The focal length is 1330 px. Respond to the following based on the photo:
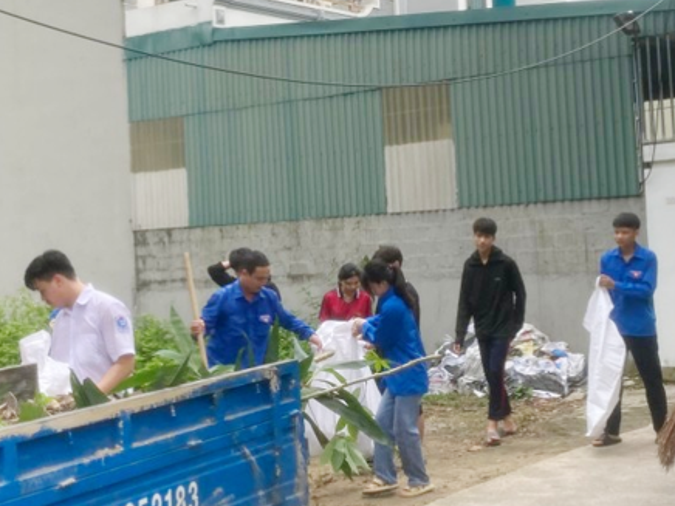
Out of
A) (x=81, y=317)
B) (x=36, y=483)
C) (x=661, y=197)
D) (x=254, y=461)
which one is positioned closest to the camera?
(x=36, y=483)

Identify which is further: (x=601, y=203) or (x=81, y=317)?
(x=601, y=203)

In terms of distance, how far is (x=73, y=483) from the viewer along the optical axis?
3.89m

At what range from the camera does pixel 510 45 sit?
48.2 feet

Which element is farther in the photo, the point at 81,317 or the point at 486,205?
the point at 486,205

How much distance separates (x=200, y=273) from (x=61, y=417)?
45.5 feet

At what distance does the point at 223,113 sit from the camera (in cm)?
1689

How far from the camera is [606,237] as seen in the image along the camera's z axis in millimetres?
14048

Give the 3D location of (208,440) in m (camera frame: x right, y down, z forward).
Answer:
(-0.43, 0.63, 4.48)

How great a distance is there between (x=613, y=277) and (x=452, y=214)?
5298 mm

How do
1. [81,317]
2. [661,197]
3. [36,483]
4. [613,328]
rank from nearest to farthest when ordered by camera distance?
[36,483], [81,317], [613,328], [661,197]

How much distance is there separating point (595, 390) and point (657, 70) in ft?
17.3

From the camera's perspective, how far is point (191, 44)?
17.2 m

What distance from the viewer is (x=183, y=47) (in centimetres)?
1732

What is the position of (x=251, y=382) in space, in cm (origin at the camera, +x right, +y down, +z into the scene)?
(-31, 46, 476)

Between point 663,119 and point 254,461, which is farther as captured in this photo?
point 663,119

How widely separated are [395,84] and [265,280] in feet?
25.6

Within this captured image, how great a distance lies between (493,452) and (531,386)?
2.80 meters

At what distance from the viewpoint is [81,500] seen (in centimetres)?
394

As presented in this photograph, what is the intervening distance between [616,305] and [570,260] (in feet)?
14.2

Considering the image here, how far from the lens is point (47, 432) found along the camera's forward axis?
3.81 metres

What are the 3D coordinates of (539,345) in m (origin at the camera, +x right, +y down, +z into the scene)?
(2.09, 0.96, 13.78)

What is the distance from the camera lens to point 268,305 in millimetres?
8131
